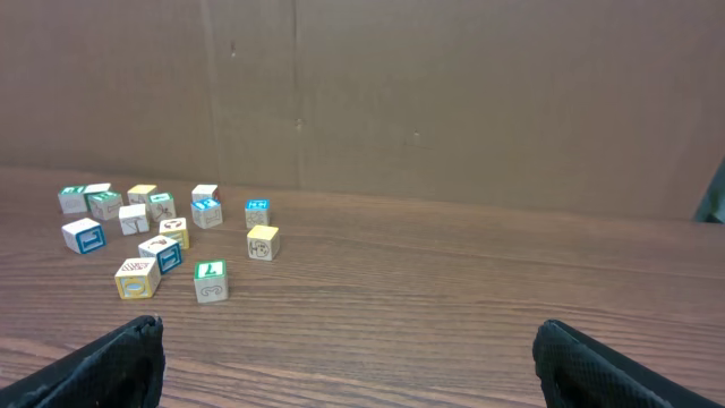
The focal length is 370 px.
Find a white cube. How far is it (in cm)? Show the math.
Pixel: (131, 213)
Endpoints: (131, 206), (135, 233)
Span in the image = √((135 − 131)² + (233 − 206)²) = 27 px
Actual span ≈ 3.6 cm
Depth = focal length × actual span ÷ span in the image = 370 × 3.6 ÷ 27 = 49.3 cm
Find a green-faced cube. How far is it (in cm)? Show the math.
Pixel: (210, 273)
Endpoints: (208, 262), (213, 300)
Span in the image = √((213 − 208)² + (300 − 262)²) = 38 px
Actual span ≈ 3.9 cm
Depth = focal length × actual span ÷ span in the image = 370 × 3.9 ÷ 38 = 38.0 cm
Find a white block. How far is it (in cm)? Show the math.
Pixel: (205, 207)
Endpoints: (192, 215), (221, 211)
Span in the image = √((221 − 192)² + (215 − 211)²) = 29 px
Actual span ≈ 4.0 cm
Depth = focal length × actual span ÷ span in the image = 370 × 4.0 ÷ 29 = 51.0 cm
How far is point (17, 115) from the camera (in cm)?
65.8
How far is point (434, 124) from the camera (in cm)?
57.8
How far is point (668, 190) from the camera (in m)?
0.58
